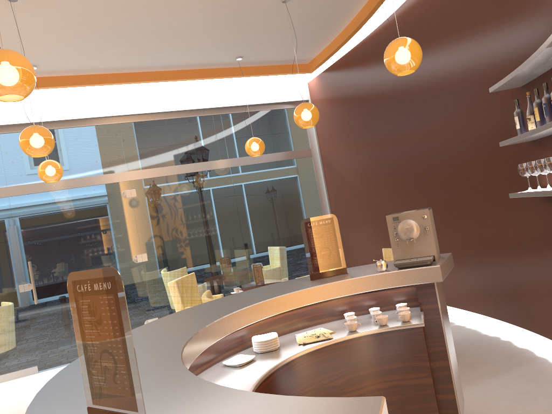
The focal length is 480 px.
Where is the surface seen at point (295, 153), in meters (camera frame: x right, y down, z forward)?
(0.34, -0.94, 8.40)

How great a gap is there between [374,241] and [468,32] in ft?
11.7

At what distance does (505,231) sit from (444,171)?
1.17 m

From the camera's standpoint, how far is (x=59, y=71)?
6.44 m

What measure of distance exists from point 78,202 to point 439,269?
5720 mm

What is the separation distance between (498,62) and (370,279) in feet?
8.09

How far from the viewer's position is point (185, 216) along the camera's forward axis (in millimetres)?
7608

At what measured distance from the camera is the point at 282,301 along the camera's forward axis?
2.82 metres

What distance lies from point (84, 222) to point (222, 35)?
335 cm

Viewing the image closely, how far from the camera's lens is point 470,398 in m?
3.50

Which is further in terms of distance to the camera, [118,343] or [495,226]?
[495,226]

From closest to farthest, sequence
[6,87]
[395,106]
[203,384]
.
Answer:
[203,384] < [6,87] < [395,106]

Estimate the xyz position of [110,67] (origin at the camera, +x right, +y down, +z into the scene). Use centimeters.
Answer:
(-229, -193, 661)

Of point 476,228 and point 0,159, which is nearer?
point 476,228

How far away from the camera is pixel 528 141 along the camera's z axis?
3835 millimetres

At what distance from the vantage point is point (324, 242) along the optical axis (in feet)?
10.6

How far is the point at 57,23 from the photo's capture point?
510 centimetres

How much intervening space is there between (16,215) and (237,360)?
17.8ft

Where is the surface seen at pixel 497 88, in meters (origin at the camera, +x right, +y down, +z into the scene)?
(1.74, -0.93, 3.75)

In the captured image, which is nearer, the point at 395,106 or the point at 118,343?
the point at 118,343

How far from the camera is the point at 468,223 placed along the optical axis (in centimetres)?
519

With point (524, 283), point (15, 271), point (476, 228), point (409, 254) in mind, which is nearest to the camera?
point (409, 254)

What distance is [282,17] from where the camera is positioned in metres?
5.99
